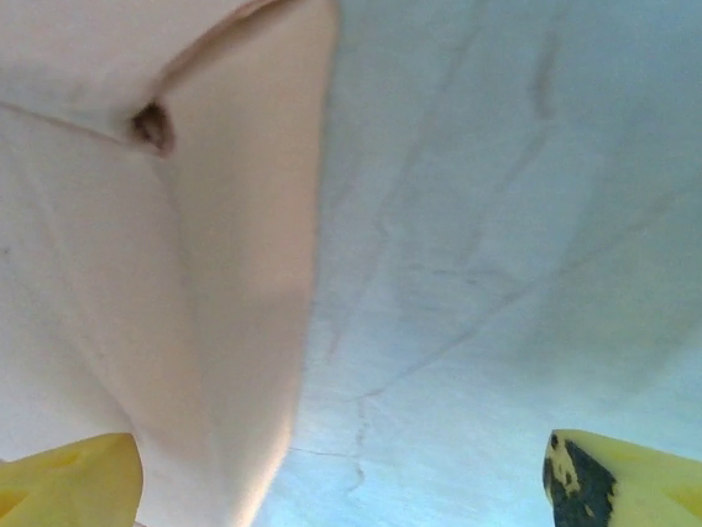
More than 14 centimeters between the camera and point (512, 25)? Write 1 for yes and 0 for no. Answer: 0
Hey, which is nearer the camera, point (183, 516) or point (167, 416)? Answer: point (167, 416)
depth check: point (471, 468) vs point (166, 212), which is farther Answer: point (471, 468)
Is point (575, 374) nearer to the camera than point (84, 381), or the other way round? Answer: point (84, 381)
